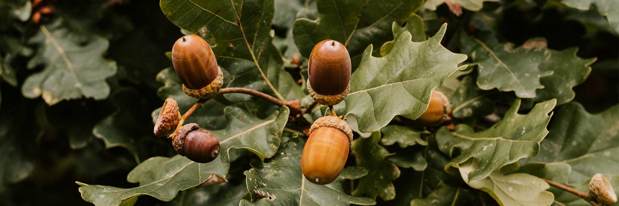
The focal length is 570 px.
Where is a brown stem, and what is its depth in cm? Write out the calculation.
Pixel: (252, 93)
Edges: (221, 88), (285, 103)
Apparent span = √((285 - 221)² + (103 - 88)²) = 66 px
Real span ≈ 3.1 cm
Depth = focal length · real span / apparent span = 570 · 3.1 / 66 = 26.8 cm
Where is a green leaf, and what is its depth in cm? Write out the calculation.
Pixel: (398, 81)
Edges: (338, 113), (446, 49)
Apparent span = √((446 - 338)² + (113 - 49)²) = 126 px
Real span ≈ 5.4 cm
Depth = focal length · real span / apparent span = 570 · 5.4 / 126 = 24.4 cm
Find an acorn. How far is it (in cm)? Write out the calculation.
Pixel: (325, 149)
Edges: (315, 183), (337, 117)
Apparent span = √((337 - 315)² + (183 - 117)²) = 70 px
Real span ≈ 2.7 cm
Depth = focal length · real span / apparent span = 570 · 2.7 / 70 = 22.0 cm
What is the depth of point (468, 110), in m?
0.323
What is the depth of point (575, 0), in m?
0.321
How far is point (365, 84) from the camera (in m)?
0.264
